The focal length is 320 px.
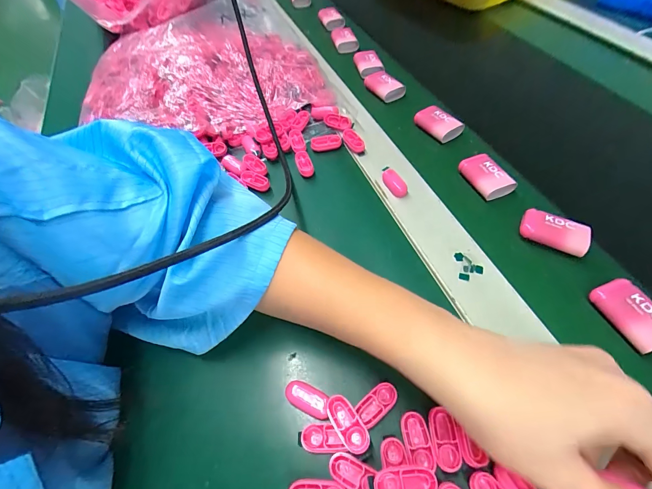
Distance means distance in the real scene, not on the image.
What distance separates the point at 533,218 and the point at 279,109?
0.278 meters

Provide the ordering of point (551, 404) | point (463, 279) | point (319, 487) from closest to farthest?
1. point (551, 404)
2. point (319, 487)
3. point (463, 279)

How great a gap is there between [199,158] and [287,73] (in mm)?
220

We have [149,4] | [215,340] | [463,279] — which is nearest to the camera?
[215,340]

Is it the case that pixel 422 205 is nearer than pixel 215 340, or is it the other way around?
pixel 215 340

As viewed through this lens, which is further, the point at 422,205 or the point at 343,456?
the point at 422,205

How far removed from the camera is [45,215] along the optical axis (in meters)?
0.161

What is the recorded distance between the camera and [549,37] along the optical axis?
2.013 ft

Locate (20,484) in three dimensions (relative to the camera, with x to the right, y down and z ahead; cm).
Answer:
(-13.1, 10.3, 13.8)

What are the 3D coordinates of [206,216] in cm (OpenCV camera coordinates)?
(-7.9, -1.9, 21.2)

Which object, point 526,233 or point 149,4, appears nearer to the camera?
point 526,233

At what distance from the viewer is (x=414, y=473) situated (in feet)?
0.596

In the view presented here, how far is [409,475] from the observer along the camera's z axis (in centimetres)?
18.1

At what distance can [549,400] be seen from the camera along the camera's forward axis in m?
0.144

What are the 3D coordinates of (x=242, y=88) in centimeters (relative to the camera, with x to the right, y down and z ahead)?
(-9.5, -17.7, 36.6)

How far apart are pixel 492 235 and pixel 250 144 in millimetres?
268

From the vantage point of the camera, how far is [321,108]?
383mm

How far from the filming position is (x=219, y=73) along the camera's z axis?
0.377 metres

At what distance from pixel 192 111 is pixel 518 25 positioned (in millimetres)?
621

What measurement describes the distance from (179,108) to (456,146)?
0.311 meters

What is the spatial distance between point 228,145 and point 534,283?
0.343 meters

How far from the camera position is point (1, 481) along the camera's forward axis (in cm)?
13.4

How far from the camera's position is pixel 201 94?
0.362 metres
